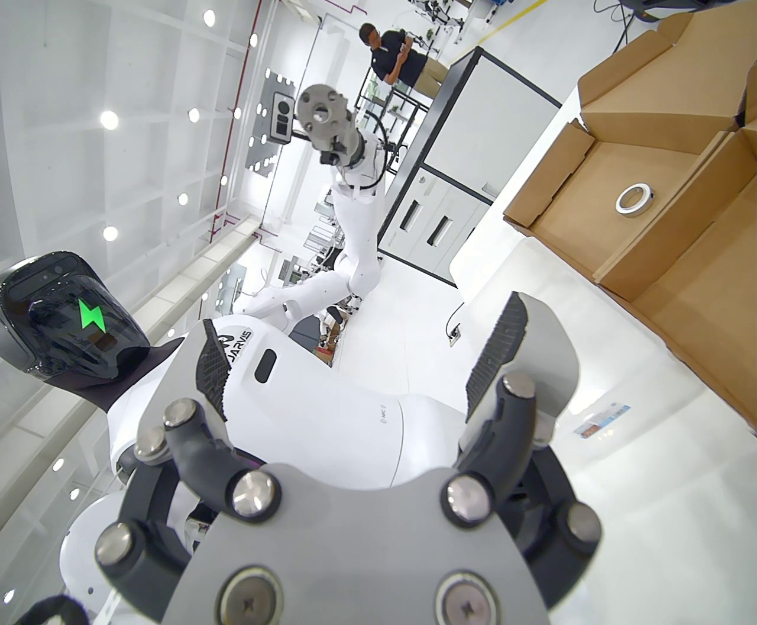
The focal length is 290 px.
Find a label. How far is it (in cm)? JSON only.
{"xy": [600, 419], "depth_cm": 33.8}
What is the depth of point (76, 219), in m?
3.915
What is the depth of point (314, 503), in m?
0.055
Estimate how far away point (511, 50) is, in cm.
281.6
